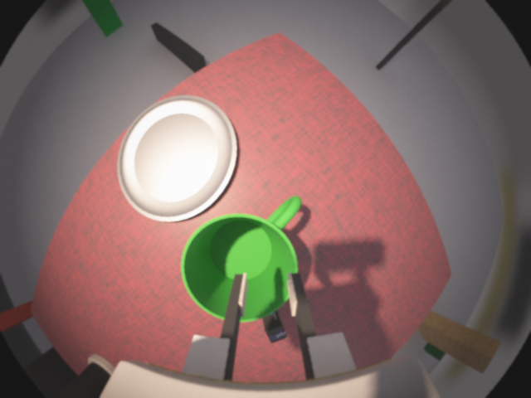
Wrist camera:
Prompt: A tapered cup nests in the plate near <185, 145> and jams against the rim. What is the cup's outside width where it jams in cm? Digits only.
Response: 17.1

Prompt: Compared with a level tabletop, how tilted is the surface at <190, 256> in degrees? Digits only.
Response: 88

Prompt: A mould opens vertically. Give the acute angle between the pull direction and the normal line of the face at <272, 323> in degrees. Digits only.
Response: 89

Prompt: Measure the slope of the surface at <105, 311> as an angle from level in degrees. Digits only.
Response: 0

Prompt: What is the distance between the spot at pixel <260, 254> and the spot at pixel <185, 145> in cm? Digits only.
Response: 17.6

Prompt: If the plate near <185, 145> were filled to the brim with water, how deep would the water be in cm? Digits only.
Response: 1.0

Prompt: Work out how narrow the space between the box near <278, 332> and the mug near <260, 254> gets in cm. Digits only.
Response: 3.7

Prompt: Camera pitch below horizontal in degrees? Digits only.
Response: 82

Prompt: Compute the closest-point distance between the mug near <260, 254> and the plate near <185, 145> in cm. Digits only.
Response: 2.6

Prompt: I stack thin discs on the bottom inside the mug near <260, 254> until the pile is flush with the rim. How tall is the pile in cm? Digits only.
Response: 8.3

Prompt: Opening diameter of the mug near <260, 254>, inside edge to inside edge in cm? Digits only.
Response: 9.3

